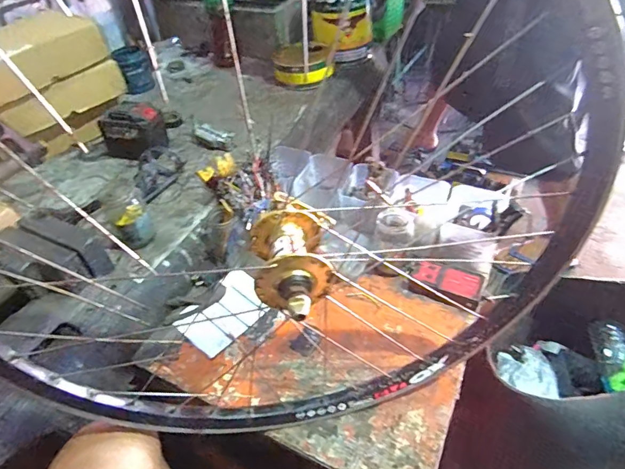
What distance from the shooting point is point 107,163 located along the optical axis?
0.89 metres

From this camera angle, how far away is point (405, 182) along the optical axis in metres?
0.76

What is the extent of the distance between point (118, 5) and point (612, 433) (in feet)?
4.96

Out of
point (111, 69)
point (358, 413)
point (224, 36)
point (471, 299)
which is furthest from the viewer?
point (224, 36)

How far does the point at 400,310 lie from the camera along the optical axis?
66.0 centimetres

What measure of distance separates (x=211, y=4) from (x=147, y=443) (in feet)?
3.61

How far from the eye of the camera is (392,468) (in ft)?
1.66

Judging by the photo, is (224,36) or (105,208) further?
(224,36)

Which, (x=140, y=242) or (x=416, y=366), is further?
(x=140, y=242)

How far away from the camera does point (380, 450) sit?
52.1 cm

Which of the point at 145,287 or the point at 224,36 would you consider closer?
the point at 145,287

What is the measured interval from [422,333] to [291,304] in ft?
1.19

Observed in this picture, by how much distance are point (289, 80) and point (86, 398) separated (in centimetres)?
86.7

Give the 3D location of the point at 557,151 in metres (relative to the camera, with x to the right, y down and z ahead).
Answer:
(0.643, -0.221, 1.105)

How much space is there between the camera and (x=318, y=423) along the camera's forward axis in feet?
1.78

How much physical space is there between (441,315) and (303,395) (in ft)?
0.78

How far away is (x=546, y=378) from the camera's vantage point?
77.8 centimetres

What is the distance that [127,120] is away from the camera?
826mm

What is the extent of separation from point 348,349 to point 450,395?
14.5 cm

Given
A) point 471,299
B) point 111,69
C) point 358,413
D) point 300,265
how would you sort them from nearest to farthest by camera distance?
point 300,265 < point 358,413 < point 471,299 < point 111,69

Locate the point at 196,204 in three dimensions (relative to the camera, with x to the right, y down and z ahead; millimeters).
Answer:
(-217, -58, 780)

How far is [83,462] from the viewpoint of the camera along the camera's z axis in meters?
0.46

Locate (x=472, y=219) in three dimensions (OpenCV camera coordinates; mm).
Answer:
(276, -27, 730)
